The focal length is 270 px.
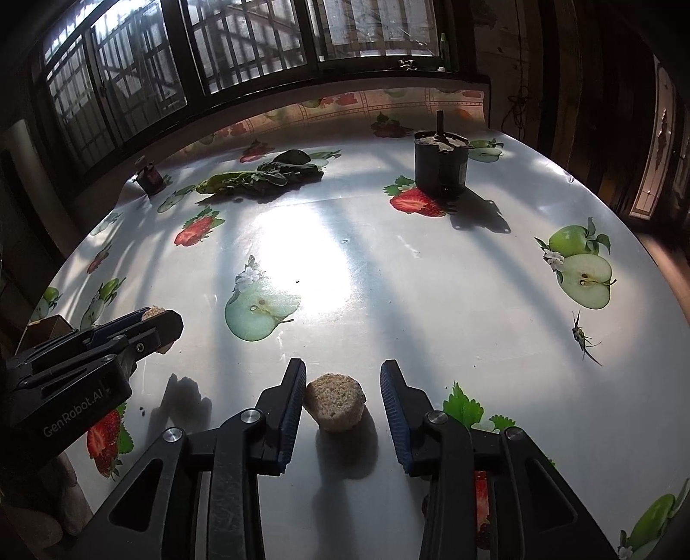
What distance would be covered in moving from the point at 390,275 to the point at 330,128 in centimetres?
40.4

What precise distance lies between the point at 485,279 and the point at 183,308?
24.3cm

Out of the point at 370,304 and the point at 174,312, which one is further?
the point at 370,304

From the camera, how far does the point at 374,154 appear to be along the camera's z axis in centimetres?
34.6

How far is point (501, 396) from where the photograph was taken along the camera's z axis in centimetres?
11.7

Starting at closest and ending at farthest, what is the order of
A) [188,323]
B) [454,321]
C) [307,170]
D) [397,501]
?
[397,501] < [454,321] < [188,323] < [307,170]

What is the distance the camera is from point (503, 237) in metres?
0.196

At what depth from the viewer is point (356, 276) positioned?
19.1cm

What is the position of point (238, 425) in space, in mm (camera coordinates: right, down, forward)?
(-31, 39, 70)

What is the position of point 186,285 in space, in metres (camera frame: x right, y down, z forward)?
(-0.143, -0.011, 0.217)

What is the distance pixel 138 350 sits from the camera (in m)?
0.104

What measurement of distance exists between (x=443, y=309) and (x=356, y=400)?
88mm

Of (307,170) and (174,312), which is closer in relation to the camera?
(174,312)

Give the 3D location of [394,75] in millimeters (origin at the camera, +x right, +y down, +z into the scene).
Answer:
(219, -905, 776)

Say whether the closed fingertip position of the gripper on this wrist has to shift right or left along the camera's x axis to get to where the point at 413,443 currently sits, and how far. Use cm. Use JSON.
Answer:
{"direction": "right", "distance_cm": 2.1}

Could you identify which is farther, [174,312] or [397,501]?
[174,312]

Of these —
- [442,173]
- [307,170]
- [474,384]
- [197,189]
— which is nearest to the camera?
[474,384]

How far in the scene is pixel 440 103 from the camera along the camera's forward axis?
37.8 centimetres

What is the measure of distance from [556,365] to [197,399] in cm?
22.7

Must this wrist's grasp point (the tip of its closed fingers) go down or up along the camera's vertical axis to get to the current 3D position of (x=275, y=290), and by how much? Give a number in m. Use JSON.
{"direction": "up", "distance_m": 0.042}

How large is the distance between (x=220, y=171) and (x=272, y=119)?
156 millimetres

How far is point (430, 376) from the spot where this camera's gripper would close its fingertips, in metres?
0.048

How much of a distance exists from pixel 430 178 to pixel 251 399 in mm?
252

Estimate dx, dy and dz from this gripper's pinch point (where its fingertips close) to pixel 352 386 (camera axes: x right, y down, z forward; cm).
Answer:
(0.4, 0.2, -1.9)

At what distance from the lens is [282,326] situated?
0.172 meters

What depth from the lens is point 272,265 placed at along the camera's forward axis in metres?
0.214

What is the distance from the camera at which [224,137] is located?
47.3cm
